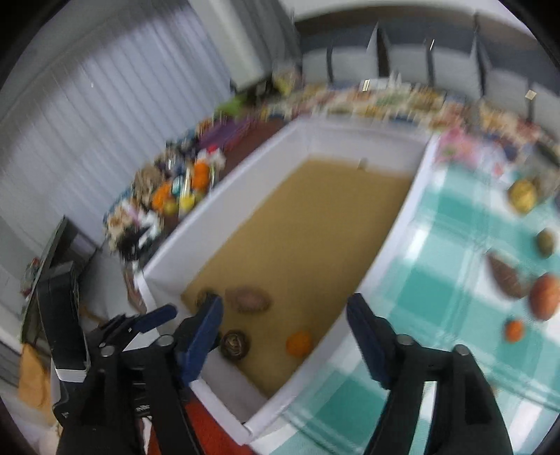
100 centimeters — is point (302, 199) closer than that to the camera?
yes
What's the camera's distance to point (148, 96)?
roughly 180.1 centimeters
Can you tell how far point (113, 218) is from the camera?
roughly 91.9 centimeters
